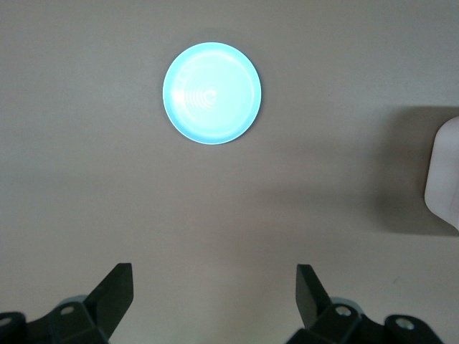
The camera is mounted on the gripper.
To be horizontally centred in the wrist-camera photo, does the white lidded box at pixel (444,180) need to move right or left?
left
From the camera's view, does the white lidded box at pixel (444,180) sit to the right or to the left of the light blue plate at pixel (212,94)?
right
Please say whether the light blue plate at pixel (212,94) is narrow enough for gripper fingers that open to 10 cm. Reply YES or NO.
NO
To get to the white lidded box at pixel (444,180), what vertical direction in the photo does the light blue plate at pixel (212,94) need to move in?
down
